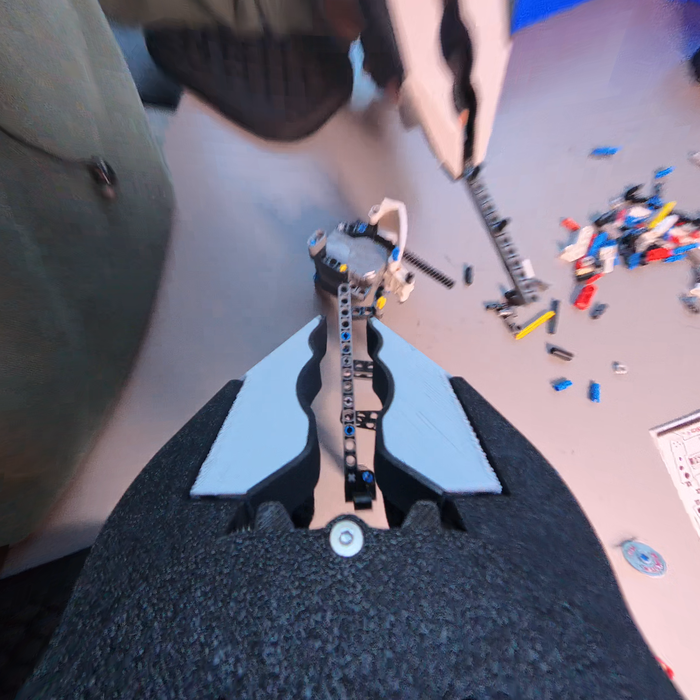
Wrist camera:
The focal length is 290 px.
dist the surface at x=534, y=598 to the surface at x=11, y=655? Roughly is fine.
=> 0.29 metres
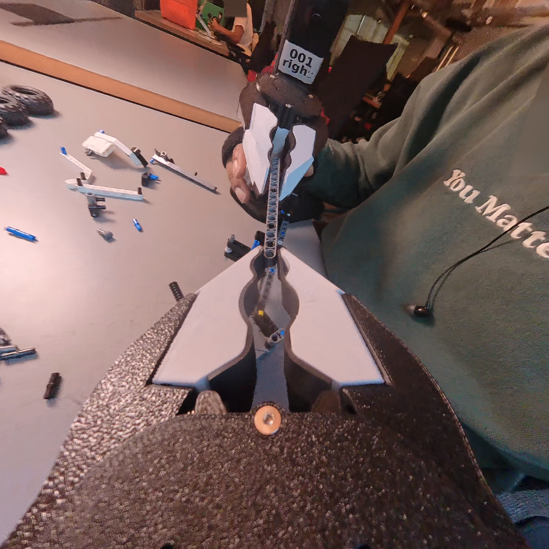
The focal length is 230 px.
dist the surface at x=352, y=241 to the surface at x=65, y=408? Roughly is fine.
=> 0.31 metres
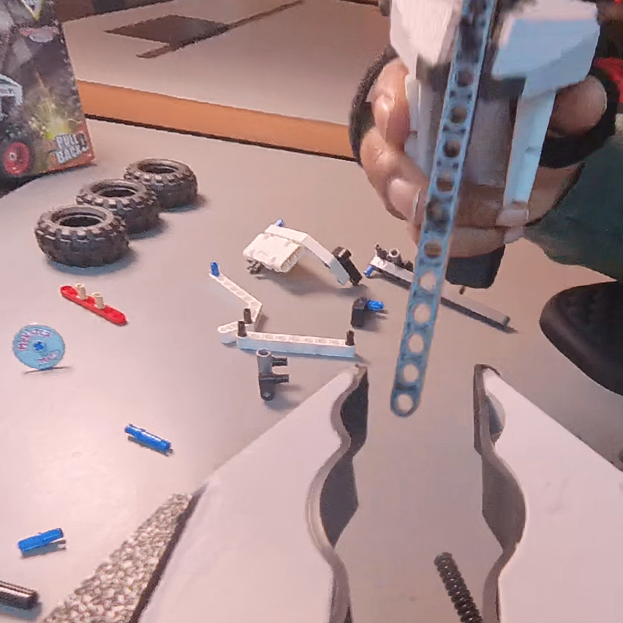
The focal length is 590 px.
dist the surface at x=596, y=430 to the surface at x=72, y=129? Roughly is fine.
=> 0.51 metres
